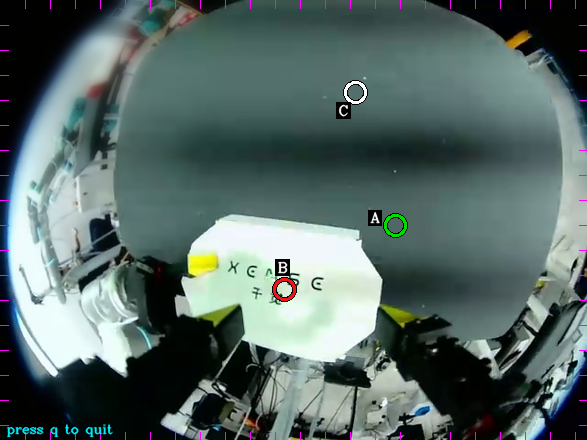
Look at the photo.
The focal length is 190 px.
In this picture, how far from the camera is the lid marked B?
0.213m
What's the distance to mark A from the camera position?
0.236m
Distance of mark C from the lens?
0.194m
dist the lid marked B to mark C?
0.263m
